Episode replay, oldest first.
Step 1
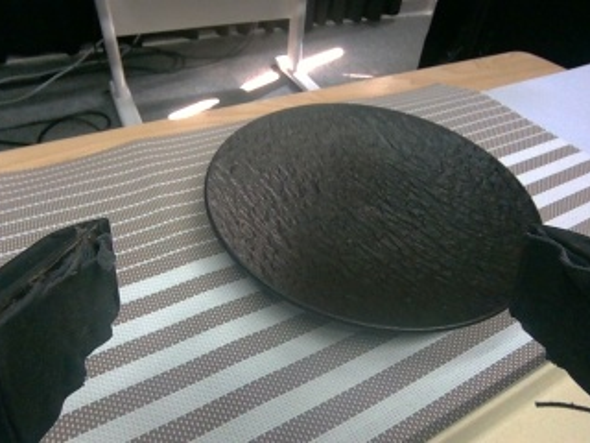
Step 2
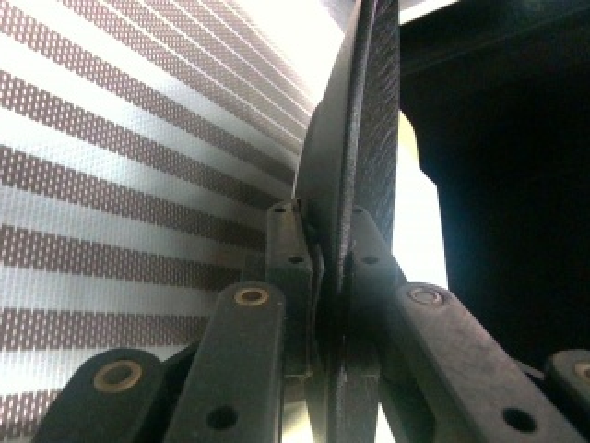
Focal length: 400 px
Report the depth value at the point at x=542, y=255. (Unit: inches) ~42.7 inches.
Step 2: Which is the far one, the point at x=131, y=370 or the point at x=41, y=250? The point at x=41, y=250.
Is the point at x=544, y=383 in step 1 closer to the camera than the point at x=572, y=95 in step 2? Yes.
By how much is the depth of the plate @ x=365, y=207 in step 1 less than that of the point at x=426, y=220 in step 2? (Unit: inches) 9.9 inches.
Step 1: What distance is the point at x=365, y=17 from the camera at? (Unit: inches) ~94.8 inches.
